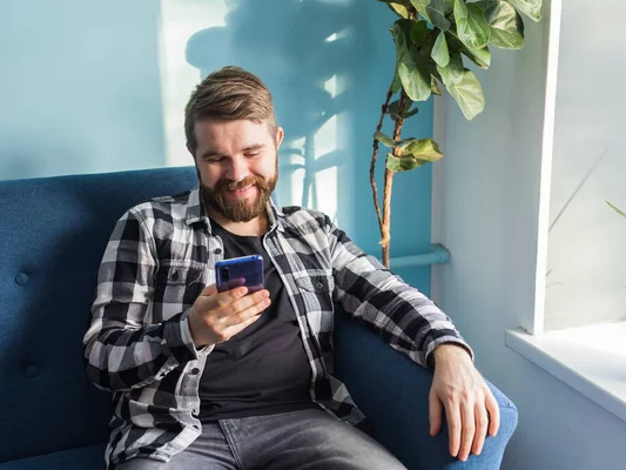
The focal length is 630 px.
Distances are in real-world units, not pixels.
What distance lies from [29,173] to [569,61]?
4.54 feet

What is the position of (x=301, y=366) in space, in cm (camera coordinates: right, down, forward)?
(-3, 28, 133)

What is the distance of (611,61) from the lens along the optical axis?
1567 millimetres

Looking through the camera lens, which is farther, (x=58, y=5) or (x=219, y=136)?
(x=58, y=5)

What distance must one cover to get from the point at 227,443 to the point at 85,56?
3.36ft

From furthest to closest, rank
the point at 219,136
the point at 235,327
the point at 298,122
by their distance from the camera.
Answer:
the point at 298,122, the point at 219,136, the point at 235,327

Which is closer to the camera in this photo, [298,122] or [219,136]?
[219,136]

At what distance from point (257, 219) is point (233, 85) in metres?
0.32

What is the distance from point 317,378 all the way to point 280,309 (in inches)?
6.7

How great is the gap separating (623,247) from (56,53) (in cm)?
155

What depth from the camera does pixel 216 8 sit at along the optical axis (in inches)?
66.1

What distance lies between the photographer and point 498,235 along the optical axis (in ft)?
5.63

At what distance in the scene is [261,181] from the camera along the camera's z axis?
1.35 meters

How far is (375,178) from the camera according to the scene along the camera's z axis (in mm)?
1950

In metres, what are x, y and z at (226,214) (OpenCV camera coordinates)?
(-0.19, -0.04, 1.35)

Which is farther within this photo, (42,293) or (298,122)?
(298,122)

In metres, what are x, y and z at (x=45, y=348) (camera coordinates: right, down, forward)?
(-0.58, 0.24, 1.34)

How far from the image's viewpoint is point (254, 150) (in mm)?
1318

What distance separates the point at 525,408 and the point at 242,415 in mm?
822

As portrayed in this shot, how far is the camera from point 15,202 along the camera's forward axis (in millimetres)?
1348

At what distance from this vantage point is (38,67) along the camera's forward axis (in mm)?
1546

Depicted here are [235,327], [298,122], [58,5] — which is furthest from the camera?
[298,122]

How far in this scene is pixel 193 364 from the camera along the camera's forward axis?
48.5 inches
